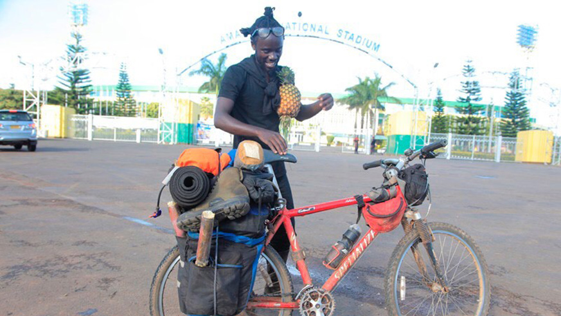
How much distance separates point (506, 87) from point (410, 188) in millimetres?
34555

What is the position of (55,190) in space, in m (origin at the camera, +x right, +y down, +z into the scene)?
(-4.12, 0.59, 7.62)

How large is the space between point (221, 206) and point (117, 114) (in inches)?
2794

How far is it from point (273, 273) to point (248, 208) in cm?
60

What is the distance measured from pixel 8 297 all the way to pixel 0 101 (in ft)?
217

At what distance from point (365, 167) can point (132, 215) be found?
4.14m

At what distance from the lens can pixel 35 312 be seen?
2.83 metres

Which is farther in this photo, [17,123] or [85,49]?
[85,49]

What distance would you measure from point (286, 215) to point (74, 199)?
5471 mm

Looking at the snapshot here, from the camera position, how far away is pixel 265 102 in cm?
282

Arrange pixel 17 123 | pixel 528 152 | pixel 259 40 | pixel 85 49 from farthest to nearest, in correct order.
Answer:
1. pixel 85 49
2. pixel 528 152
3. pixel 17 123
4. pixel 259 40

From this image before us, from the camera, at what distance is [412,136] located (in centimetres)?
3119

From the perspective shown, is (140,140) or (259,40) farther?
(140,140)

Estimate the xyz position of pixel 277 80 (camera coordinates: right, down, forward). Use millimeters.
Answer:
(-22, -534, 2883)

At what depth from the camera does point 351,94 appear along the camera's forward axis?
64.1 meters

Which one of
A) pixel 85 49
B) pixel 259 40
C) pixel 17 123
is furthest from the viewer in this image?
pixel 85 49

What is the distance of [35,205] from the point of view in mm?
6238

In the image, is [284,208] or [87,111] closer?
[284,208]

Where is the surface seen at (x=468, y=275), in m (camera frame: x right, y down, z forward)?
(1.26, 0.79, 2.79)

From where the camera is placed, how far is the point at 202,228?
2.09 metres

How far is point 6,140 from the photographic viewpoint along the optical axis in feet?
50.2

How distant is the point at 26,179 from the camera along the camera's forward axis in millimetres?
8773

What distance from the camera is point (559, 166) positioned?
28.7m
